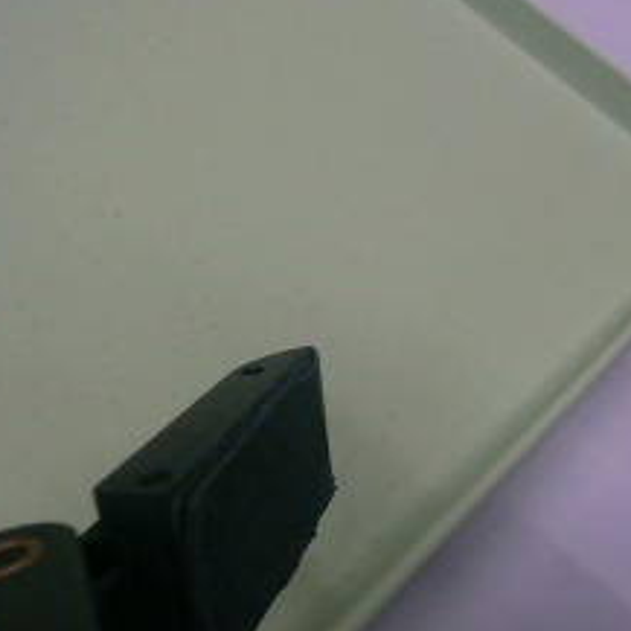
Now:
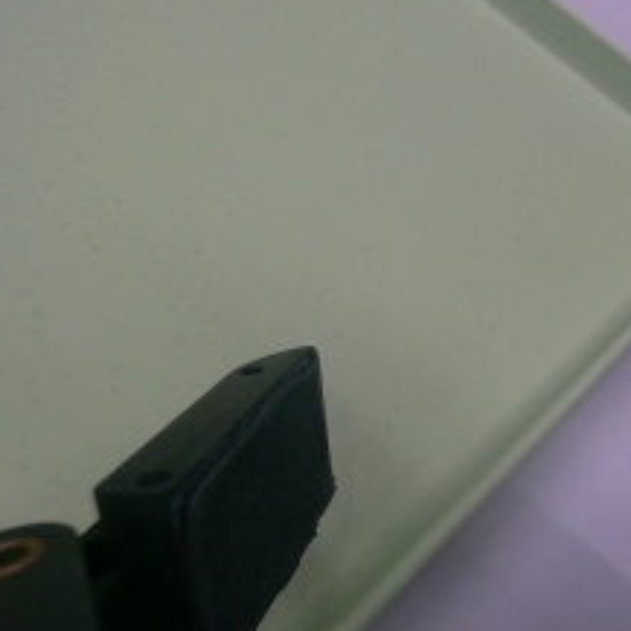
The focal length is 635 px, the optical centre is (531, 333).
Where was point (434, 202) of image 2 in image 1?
[428, 212]
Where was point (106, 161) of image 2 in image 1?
[105, 175]
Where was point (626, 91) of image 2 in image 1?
[617, 103]
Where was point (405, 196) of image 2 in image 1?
[399, 207]
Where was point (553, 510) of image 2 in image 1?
[547, 514]
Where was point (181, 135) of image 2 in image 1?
[179, 149]
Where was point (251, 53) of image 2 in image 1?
[247, 69]
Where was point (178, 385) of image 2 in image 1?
[176, 394]
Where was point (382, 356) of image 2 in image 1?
[377, 364]
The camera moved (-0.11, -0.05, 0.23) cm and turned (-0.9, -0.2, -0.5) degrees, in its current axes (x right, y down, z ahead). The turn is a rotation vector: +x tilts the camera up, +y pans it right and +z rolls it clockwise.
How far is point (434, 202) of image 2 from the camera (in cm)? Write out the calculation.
Match in image 1: (428, 212)
Lens distortion: small
Without the rotation = (428, 212) rotated by (0.9, 0.2, 0.5) degrees = (431, 201)
Disparity in x = 431 - 434 = -3 px, too small to triangulate
Depth ≈ 15.6 cm
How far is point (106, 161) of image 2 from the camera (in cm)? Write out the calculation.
Match in image 1: (105, 175)
Lens distortion: small
Without the rotation = (105, 175) rotated by (0.9, 0.2, 0.5) degrees = (108, 161)
Disparity in x = 108 - 106 = 2 px, too small to triangulate
Depth ≈ 13.1 cm
